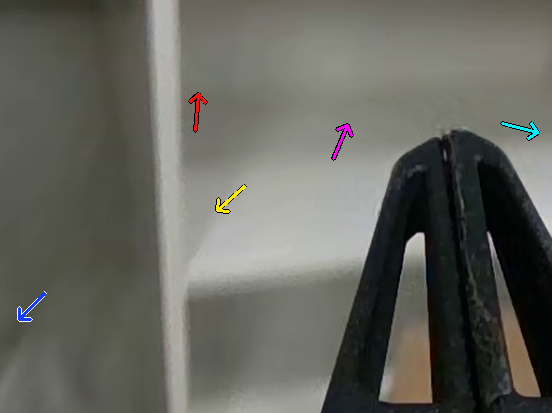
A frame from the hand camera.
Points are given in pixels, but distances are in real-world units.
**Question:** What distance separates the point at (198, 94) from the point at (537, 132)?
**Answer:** 16.8 in

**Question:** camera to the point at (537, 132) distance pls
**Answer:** 38.9 in

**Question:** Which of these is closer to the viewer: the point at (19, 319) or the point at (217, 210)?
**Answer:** the point at (217, 210)

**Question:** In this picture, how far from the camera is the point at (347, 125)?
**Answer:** 38.7 in

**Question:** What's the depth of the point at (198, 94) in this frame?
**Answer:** 40.1 in

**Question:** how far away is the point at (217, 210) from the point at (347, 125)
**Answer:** 9.3 in

